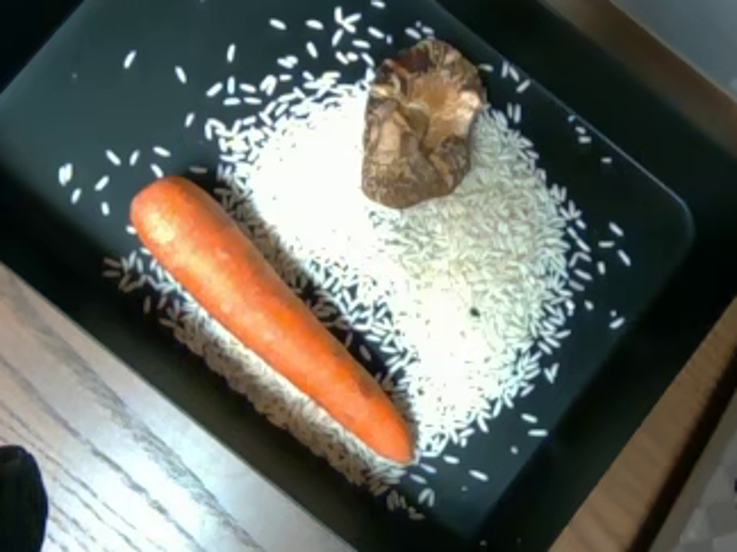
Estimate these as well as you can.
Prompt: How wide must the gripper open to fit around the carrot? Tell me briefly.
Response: Somewhere near 0.024 meters.

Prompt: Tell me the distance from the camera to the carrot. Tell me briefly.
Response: Depth: 0.253 meters.

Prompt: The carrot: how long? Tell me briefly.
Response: Roughly 0.135 meters at its longest.

